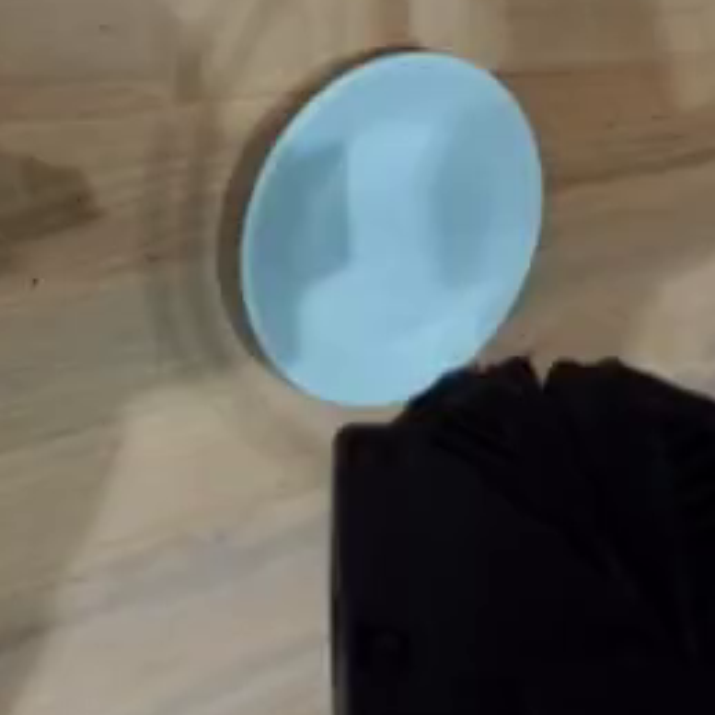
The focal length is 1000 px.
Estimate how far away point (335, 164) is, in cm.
30.0
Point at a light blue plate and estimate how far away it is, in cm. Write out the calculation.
Pixel: (390, 236)
Edges: (326, 397), (456, 60)
Size in the image = √((456 − 326)² + (397 − 60)²) = 361 px
Real size ≈ 11.3 cm
Depth = focal length × real size / size in the image = 1000 × 11.3 / 361 = 31.3 cm
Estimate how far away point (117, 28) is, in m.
0.26
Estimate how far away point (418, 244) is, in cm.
32.8
